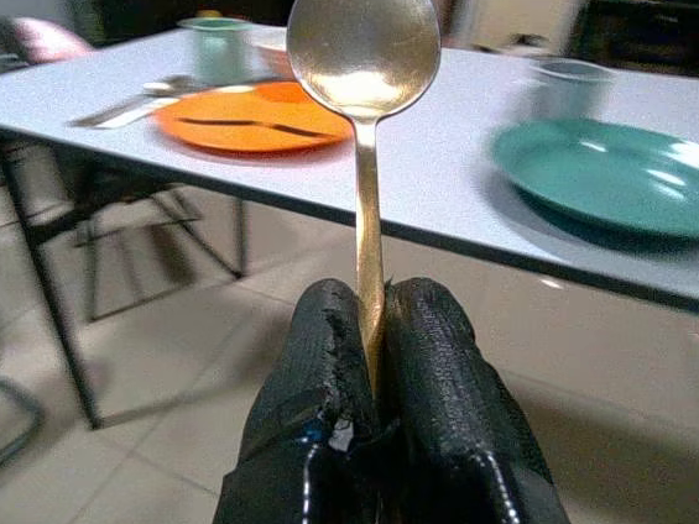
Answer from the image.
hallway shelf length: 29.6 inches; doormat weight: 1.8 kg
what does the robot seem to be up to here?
it seems to be setting or clearing a table, moving a piece of cutlery.
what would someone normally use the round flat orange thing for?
it's normally used for serving or eating food from.
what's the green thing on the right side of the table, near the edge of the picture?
it's a green plate.
In this photo, does the spoon at column 364, row 41 lie less than 10 centimeters from the point the shot was taken from? Return a boolean.
False
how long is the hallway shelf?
29.6 inches
